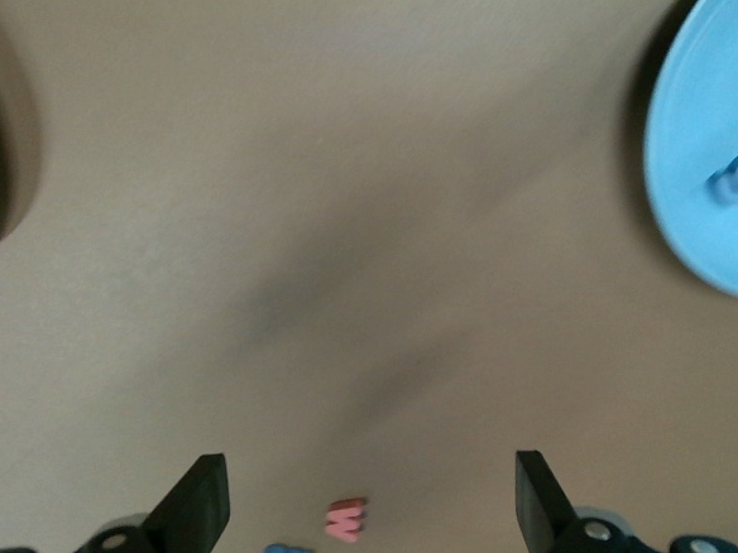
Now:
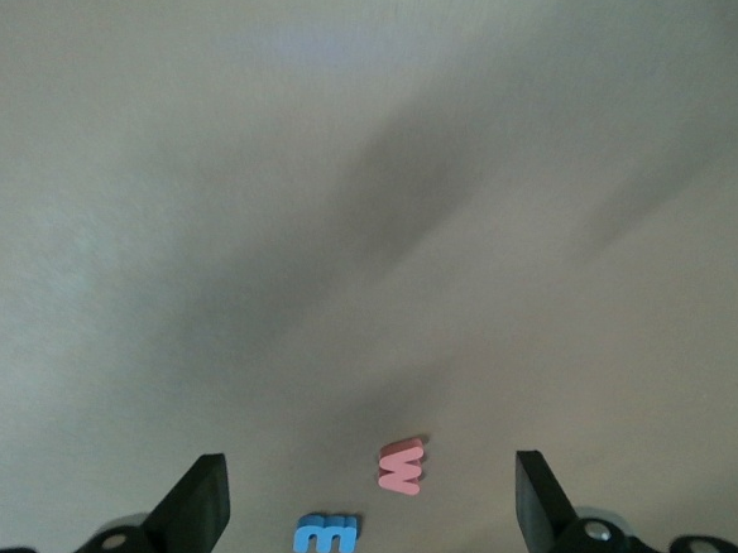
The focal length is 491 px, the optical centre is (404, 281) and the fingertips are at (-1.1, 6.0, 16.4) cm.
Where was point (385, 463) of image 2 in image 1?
[331, 515]
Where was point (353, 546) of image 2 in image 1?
out of view
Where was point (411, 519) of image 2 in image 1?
out of view
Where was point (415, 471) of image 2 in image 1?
[354, 525]
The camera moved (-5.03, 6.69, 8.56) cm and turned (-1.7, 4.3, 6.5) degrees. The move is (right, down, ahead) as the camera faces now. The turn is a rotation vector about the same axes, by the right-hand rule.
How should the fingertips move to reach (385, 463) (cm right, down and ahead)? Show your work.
In image 1: (331, 515)
Lens distortion: small
Without the rotation = (331, 515) rotated by (1.7, -4.3, -6.5) degrees = (320, 509)
Disparity in x = 320 - 385 = -65 px
Pixels from centre = 320 - 404 = -84 px
Depth = (focal length × move right - pixels from centre × move ahead) / disparity = (491 × (-5.03) - (-84) × 8.56) / (-65) = (-2469.73 - (-719.04)) / (-65) = -1750.69 / (-65) = 26.9 cm
Right of the camera = (x - centre x) × depth / focal length = (385 - 404) × 26.9 / 491 = -1.0 cm
Down from the camera = (y - centre y) × depth / focal length = (463 - 281) × 26.9 / 491 = 10.0 cm
Offset = (right, down, depth) - fingertips = (-1.0, 10.0, 26.9) - (-1.1, 6.0, 16.4) = (0.1, 4.0, 10.5) cm
Between the fingers? no
